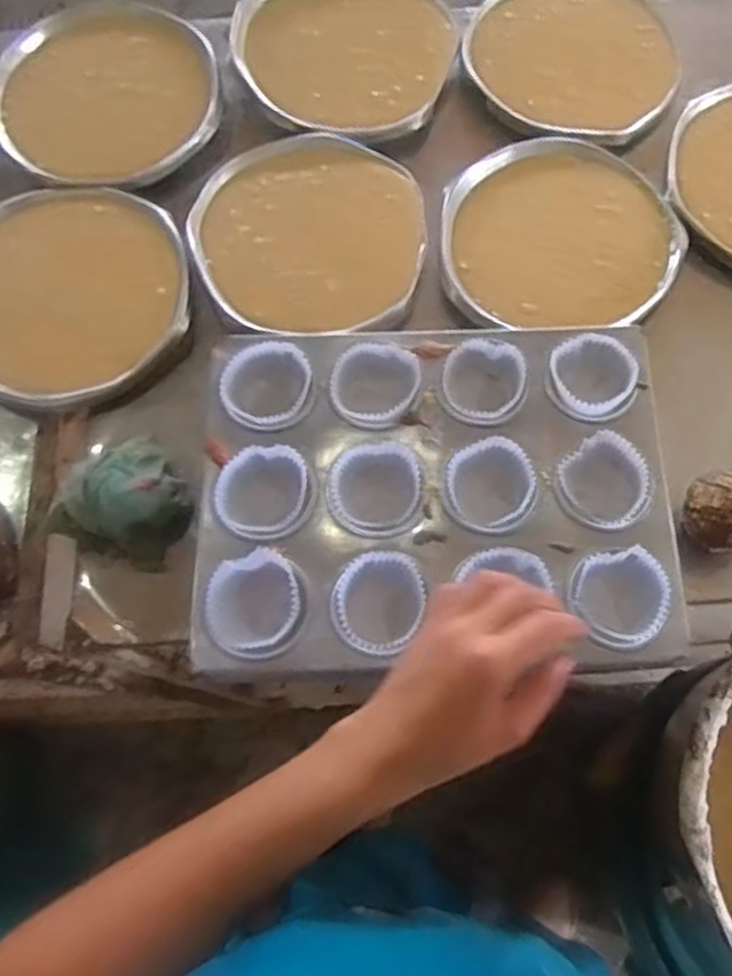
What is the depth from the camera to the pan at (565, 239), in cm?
66.3
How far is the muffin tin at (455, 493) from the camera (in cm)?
56.6
